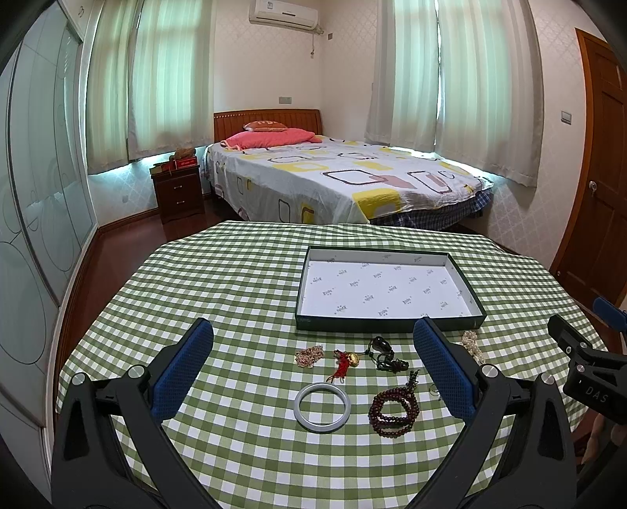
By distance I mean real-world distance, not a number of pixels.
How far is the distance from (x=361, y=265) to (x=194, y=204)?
2.011m

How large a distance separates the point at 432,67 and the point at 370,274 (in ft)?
6.480

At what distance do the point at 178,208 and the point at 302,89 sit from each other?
2050 millimetres

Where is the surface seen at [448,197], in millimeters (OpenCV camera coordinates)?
(684, -281, 1077)

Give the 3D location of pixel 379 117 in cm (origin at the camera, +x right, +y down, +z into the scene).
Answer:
(62.6, -129.1, 198.0)

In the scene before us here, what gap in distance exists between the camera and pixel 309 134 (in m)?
2.262

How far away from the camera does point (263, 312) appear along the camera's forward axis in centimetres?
39.9

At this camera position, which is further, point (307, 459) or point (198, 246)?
point (198, 246)

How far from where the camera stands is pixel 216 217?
80.00 inches

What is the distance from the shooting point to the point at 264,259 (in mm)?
543

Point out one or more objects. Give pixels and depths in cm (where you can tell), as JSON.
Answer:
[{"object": "shallow dark tray", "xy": [386, 323], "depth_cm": 34.4}, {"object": "pale jade bangle", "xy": [322, 407]}, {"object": "red knotted charm", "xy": [344, 362], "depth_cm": 30.7}, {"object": "bed", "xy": [333, 176], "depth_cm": 93.0}, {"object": "nightstand", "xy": [178, 188], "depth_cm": 187.8}, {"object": "cord", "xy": [386, 354]}]

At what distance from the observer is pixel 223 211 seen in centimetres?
214.2

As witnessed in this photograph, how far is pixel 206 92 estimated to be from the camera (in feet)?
5.908

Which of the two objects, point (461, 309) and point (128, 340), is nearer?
point (128, 340)

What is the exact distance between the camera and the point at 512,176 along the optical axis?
1.223m

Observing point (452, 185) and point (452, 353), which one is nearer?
point (452, 353)

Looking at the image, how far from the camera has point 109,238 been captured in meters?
1.697

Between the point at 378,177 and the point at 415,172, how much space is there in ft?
1.227
